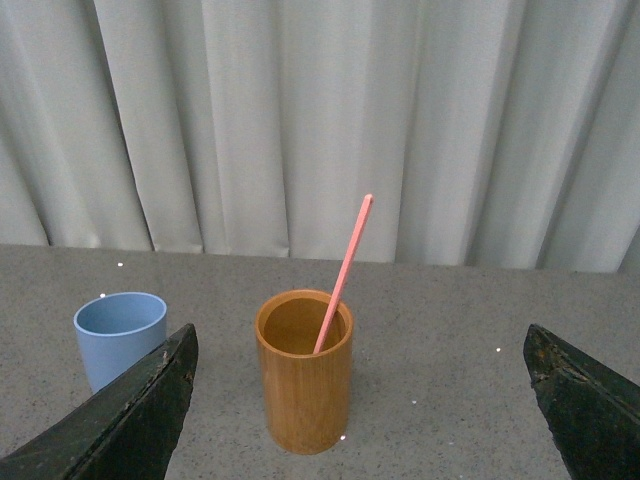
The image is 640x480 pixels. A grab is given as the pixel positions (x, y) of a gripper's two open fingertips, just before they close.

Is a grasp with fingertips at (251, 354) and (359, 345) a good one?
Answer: Yes

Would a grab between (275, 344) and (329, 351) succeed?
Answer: No

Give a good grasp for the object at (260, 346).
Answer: [[252, 324], [357, 329]]

